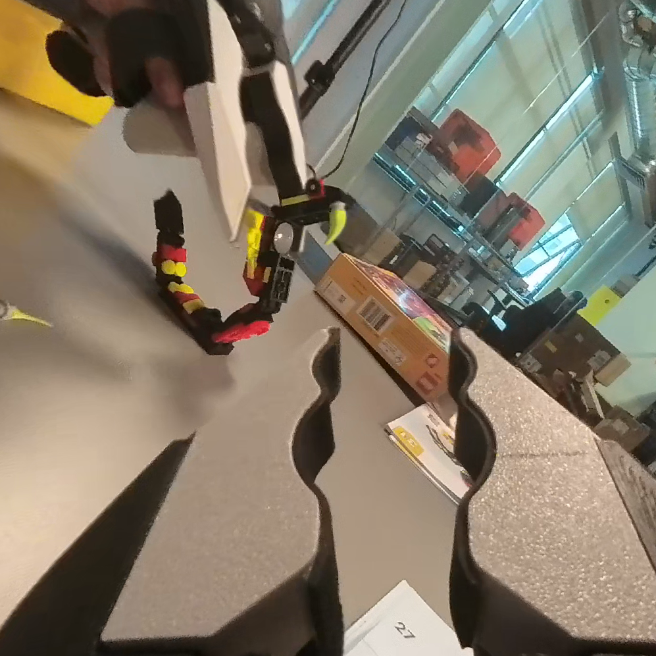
Q1. How do the surface at 467,101 and the model at 232,324 compare, which is closer to the camera? Return JSON.
A1. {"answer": "model at 232,324"}

Q2. What's the as-the-crow-flies distance from the surface at 591,641 to the model at 232,324 in cm? Return JSON.
A2. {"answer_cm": 24.6}

Q3. i need the depth for the surface at 249,139
Answer in cm. Return JSON.
A3. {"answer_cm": 32.0}

Q4. is the surface at 591,641 closer than 3 cm to the camera
Return JSON.
A4. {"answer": false}

Q5. i need the depth for the surface at 307,247
Answer in cm. Return JSON.
A5. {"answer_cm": 63.7}

Q6. Depth to the surface at 331,637, please. Answer in cm. Return JSON.
A6. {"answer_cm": 16.9}

Q7. Is the surface at 149,52 in excess of 50 cm from the lens? Return JSON.
A7. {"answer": false}

